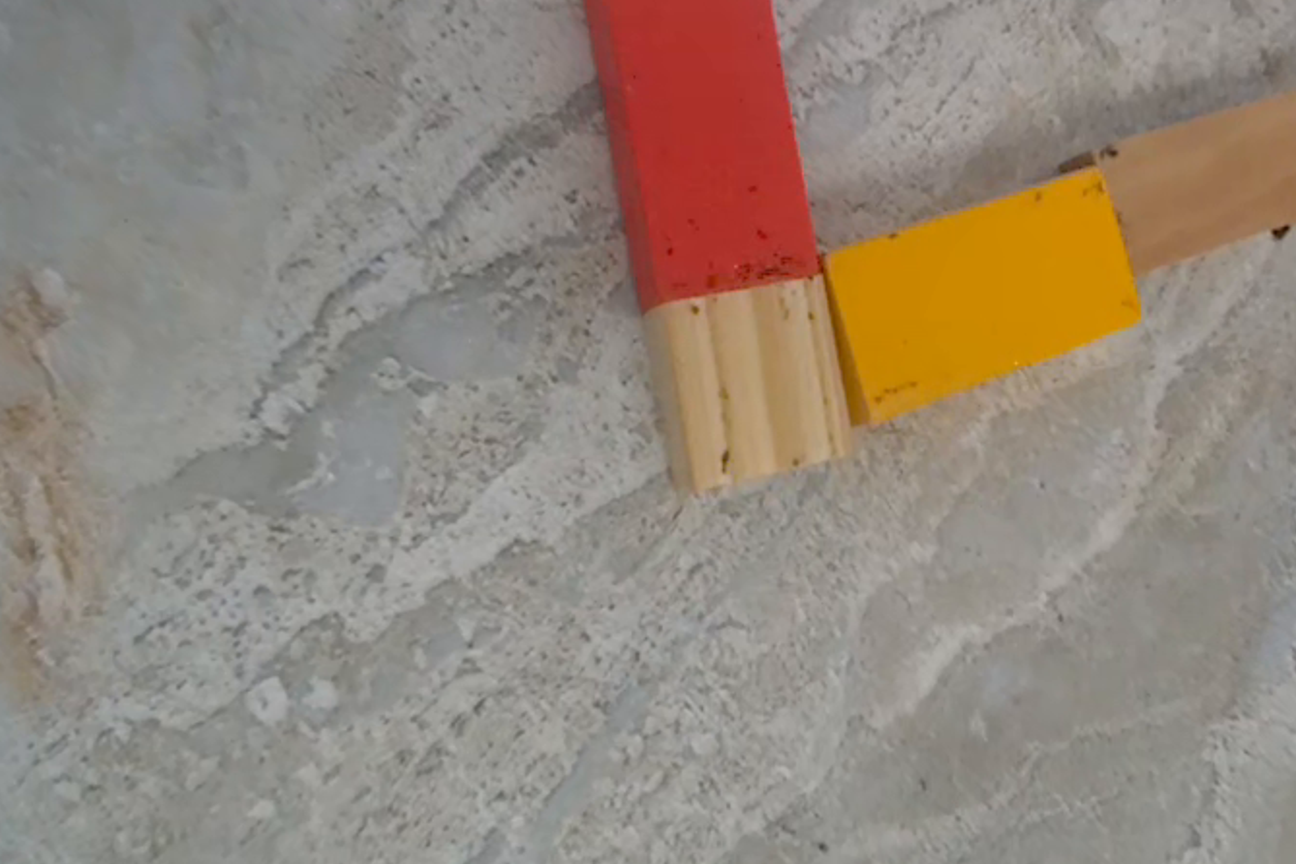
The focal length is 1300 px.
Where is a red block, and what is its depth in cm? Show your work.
Pixel: (696, 105)
Edge pixels: (606, 119), (787, 85)
Apparent size = sqrt((787 - 606)**2 + (119 - 85)**2) = 184 px
Physical size ~ 3.1 cm
Distance = focal length * physical size / apparent size = 1300 * 3.1 / 184 = 21.9 cm
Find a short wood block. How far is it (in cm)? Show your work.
Pixel: (748, 380)
Edge pixels: (657, 404), (839, 369)
Apparent size = sqrt((839 - 657)**2 + (404 - 369)**2) = 185 px
Physical size ~ 3.1 cm
Distance = focal length * physical size / apparent size = 1300 * 3.1 / 185 = 21.8 cm
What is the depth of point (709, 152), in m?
0.217
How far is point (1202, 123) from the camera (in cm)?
25.8
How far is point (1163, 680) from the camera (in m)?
0.259
